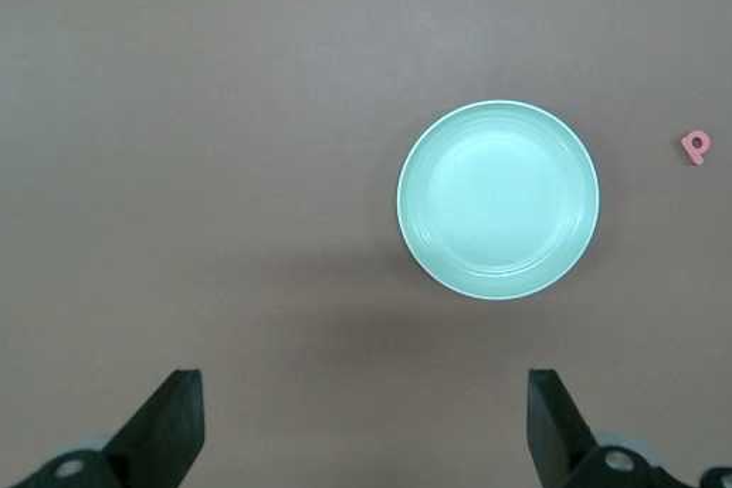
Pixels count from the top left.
Quick check: width of the green plate? No need to be exact.
0.20 m
What's the range from the camera to the green plate? No need to be exact.
0.56 m
